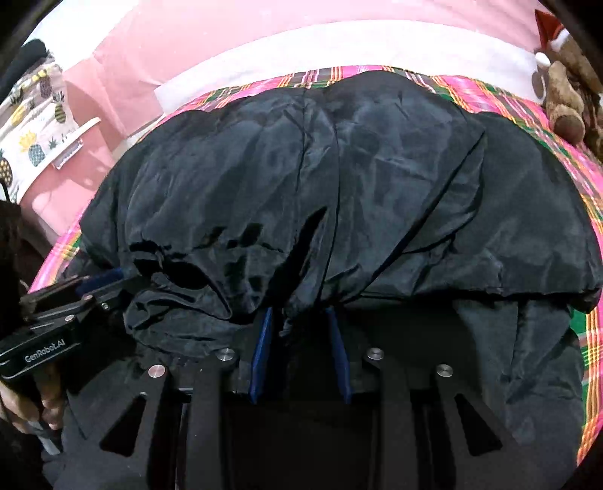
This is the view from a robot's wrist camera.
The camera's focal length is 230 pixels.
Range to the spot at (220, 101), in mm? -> About 497 mm.
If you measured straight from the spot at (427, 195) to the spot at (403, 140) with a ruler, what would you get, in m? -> The distance is about 0.034 m.
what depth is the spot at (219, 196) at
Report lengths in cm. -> It's 12.3 cm away.
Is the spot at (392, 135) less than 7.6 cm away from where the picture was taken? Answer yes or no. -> no
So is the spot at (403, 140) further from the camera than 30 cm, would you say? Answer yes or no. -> no
